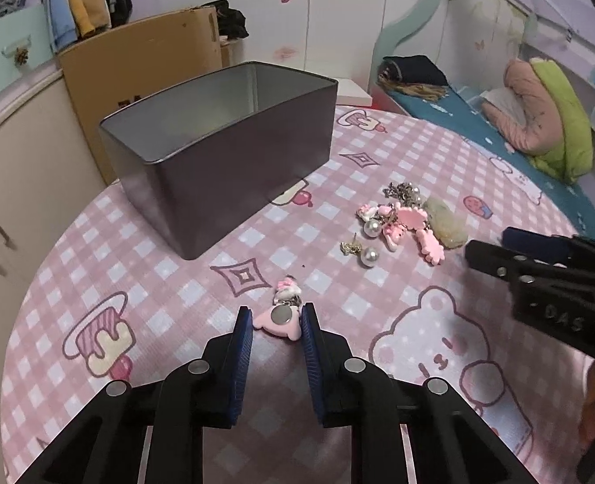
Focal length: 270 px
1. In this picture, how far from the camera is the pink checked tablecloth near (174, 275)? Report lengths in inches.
Approximately 5.5 in.
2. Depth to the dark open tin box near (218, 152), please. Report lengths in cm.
12.0 cm.
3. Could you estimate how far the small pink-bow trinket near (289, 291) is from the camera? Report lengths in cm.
Roughly 13.6 cm from the viewpoint.
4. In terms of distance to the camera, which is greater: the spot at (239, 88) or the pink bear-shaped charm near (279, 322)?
the spot at (239, 88)
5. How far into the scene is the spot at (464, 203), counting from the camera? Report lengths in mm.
The depth is 197 mm.
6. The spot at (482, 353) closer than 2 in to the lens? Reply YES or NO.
NO
